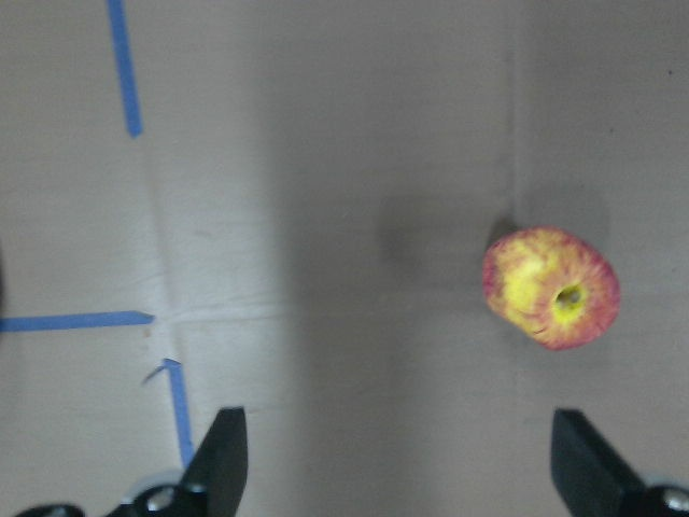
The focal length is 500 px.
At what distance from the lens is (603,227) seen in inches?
13.79

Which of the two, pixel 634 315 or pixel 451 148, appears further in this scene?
pixel 634 315

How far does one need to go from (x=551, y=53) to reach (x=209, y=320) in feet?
0.972

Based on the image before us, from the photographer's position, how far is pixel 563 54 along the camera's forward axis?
33.0 cm

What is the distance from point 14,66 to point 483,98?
0.309 m

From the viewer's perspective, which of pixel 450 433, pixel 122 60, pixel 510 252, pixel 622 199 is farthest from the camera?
pixel 450 433

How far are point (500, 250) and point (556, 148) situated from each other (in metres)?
0.089

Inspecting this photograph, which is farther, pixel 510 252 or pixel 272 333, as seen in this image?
pixel 272 333

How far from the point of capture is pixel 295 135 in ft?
1.095

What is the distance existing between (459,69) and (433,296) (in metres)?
0.155

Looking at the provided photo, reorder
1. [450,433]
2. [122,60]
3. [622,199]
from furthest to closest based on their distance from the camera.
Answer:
[450,433]
[622,199]
[122,60]

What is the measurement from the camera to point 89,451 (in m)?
0.371

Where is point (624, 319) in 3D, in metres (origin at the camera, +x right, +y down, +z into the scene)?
(0.201, 0.045, 0.362)

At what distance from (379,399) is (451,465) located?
7.8 centimetres

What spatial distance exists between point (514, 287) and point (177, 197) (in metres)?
0.228

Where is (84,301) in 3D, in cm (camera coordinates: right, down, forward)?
(-18.6, 3.1, 35.0)

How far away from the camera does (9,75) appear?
0.324m

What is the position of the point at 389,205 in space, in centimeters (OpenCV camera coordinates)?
(2.7, -3.6, 34.3)

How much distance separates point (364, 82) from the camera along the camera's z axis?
0.329 meters

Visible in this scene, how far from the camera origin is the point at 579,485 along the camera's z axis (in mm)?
127

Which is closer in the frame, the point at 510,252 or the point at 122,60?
the point at 510,252

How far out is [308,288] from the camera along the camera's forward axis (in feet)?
1.154

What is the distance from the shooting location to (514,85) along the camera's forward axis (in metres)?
0.332
